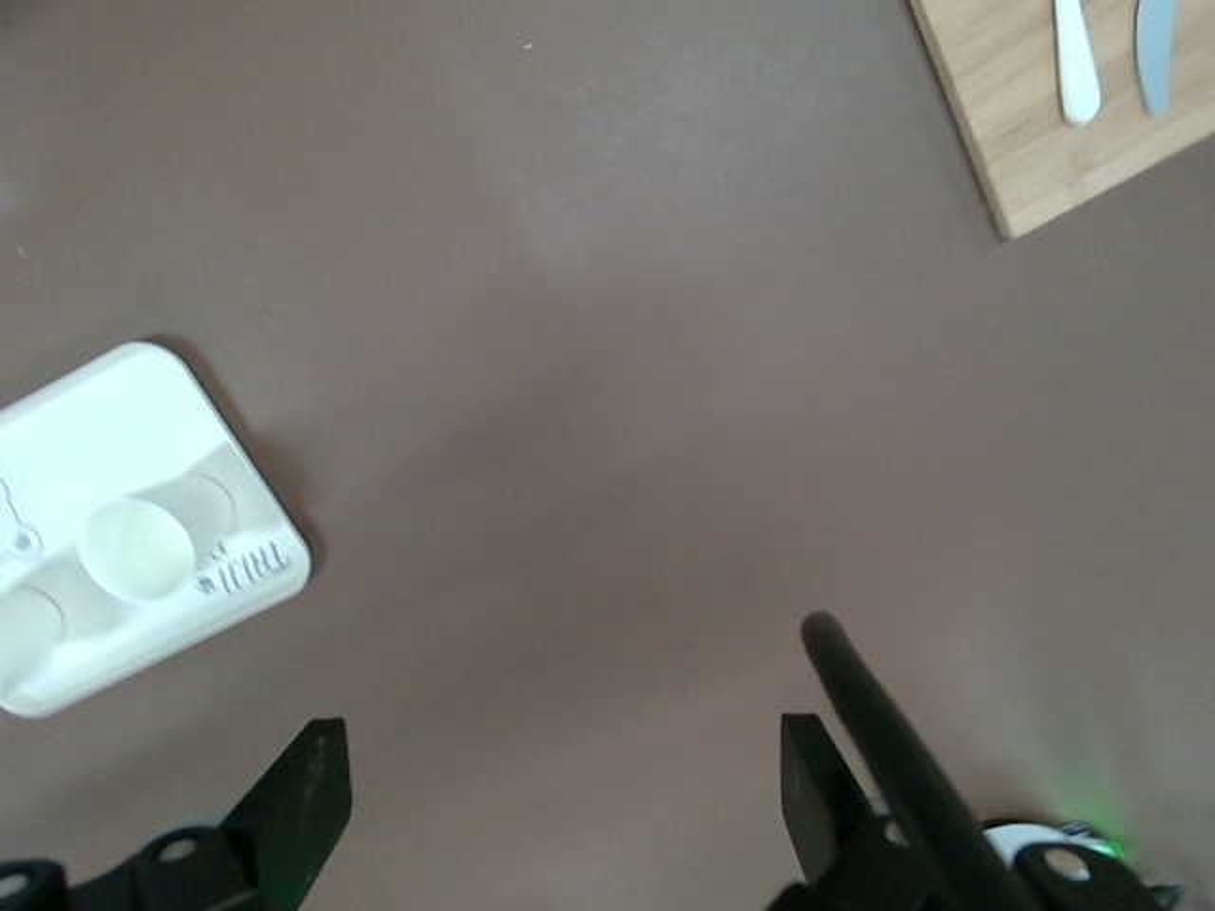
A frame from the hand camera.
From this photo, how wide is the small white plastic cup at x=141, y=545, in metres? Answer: 0.069 m
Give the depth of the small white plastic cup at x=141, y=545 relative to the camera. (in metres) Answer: 0.504 m
